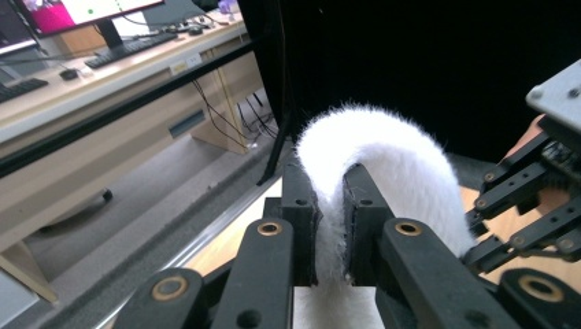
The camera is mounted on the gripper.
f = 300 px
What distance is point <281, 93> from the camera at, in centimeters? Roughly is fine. Maybe 153 centimeters.
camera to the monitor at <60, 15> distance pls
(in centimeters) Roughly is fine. The camera is 129 centimeters from the monitor at <60, 15>.
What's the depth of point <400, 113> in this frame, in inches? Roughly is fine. Close to 60 inches.
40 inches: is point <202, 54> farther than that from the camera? Yes.
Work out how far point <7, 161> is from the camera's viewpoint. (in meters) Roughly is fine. About 0.76 meters from the camera.
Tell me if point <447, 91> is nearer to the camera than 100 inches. Yes.
